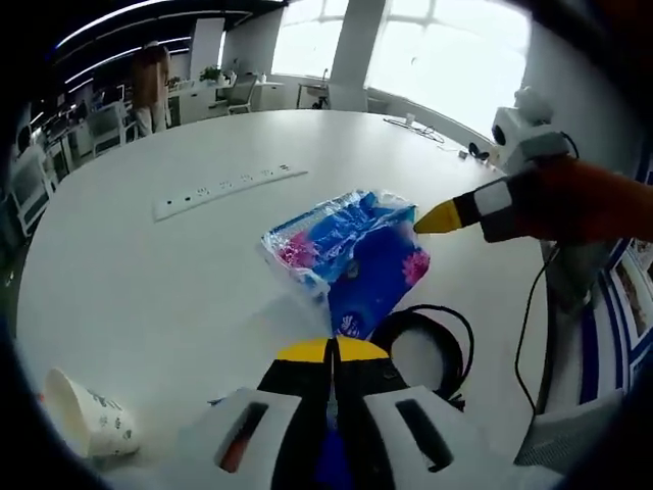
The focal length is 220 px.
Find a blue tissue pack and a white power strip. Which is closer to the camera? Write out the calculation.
Blue tissue pack: at (350, 255), depth ≈ 15.8 cm
White power strip: at (170, 206), depth ≈ 26.4 cm
Depths: 15.8 < 26.4
Closer to the camera: blue tissue pack
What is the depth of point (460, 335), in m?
0.205
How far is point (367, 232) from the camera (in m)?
0.172
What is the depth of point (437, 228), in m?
0.171
